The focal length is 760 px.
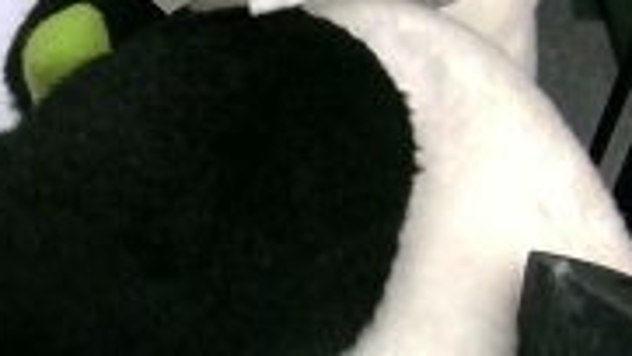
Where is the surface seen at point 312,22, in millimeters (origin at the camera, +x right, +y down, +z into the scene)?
(-1, -25, 129)

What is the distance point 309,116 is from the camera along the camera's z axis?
110mm

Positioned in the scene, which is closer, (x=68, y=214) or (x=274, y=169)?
(x=68, y=214)

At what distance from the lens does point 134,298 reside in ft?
0.356

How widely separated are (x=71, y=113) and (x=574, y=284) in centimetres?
6.6

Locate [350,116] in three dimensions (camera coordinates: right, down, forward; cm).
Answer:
(0.4, -0.8, 10.4)

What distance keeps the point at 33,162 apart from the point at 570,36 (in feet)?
4.632

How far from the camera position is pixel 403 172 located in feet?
0.342

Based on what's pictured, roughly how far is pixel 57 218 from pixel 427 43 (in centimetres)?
6.2

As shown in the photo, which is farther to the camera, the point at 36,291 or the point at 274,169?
the point at 274,169

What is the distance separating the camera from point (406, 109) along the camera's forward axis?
0.351 ft

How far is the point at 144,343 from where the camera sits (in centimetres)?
10.7

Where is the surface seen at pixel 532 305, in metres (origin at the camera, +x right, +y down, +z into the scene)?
(0.027, 0.017, 0.103)

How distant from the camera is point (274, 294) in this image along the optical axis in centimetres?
10.0

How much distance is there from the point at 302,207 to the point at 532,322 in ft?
0.108

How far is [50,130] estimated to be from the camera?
0.315 ft

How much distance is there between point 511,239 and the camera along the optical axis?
0.356ft

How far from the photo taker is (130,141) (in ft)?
0.360

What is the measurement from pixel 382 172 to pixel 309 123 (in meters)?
0.013

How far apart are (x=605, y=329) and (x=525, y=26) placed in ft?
0.328

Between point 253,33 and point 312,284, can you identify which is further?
point 253,33
